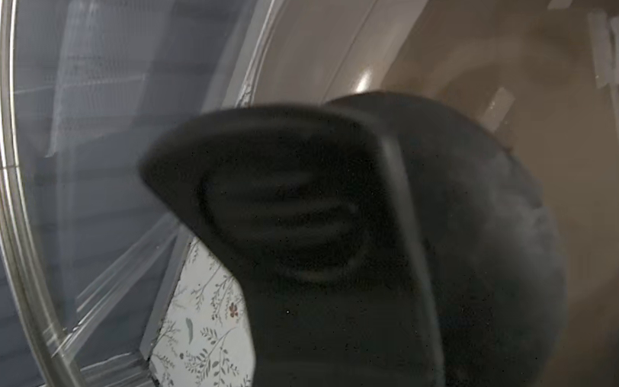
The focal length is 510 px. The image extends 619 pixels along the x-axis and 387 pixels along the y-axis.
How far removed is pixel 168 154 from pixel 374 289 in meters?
0.032

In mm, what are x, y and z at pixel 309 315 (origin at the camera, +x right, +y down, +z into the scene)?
(0, 16, 75)

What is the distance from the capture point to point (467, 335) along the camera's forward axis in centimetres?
8.4

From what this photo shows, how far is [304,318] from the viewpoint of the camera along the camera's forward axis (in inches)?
2.95

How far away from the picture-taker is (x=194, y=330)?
59.6cm

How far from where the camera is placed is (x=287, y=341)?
0.077 metres

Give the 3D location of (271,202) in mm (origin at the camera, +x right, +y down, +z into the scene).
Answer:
(-5, 1, 65)

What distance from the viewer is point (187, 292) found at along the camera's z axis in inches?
23.49

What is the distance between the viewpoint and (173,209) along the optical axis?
0.069 m

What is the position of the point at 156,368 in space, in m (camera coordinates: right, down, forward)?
(-0.187, 0.197, 0.668)

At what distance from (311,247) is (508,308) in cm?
3.5

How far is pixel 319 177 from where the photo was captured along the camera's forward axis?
62mm

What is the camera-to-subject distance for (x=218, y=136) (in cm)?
6.1

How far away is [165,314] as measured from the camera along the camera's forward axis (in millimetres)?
655
